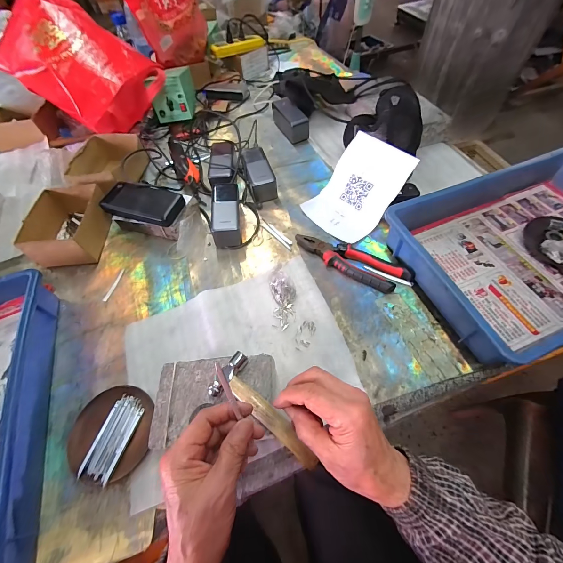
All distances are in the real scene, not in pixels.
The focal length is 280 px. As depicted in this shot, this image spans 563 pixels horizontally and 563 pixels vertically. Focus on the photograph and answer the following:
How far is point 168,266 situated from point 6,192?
504mm

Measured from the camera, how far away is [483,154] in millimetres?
1121

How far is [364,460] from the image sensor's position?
0.224 m

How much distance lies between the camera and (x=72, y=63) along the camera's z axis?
61.6cm

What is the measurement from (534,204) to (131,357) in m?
0.823

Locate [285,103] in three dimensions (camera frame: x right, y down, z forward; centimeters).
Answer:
(1.2, -46.7, 73.6)

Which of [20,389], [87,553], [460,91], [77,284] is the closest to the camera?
[87,553]

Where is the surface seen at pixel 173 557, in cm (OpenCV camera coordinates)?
(-7.9, 20.1, 20.5)

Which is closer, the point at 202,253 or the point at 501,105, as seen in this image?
the point at 202,253

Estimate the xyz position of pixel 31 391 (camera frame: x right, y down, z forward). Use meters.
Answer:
(-0.346, 0.152, 0.389)

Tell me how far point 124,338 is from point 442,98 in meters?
1.794

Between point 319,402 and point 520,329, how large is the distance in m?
0.393

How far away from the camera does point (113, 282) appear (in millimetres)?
533

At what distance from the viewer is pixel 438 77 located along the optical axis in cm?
139.7

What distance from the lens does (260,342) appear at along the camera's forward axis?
1.481 ft

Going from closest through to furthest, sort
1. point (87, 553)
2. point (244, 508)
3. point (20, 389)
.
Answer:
point (87, 553) < point (20, 389) < point (244, 508)

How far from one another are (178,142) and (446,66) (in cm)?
140.1

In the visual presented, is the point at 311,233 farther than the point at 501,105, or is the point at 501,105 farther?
the point at 501,105

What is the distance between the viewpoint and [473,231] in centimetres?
54.6

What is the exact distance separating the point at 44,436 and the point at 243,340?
0.985ft

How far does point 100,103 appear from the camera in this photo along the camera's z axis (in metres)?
0.645

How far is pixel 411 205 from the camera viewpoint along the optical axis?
490 mm

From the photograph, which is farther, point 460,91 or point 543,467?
point 460,91
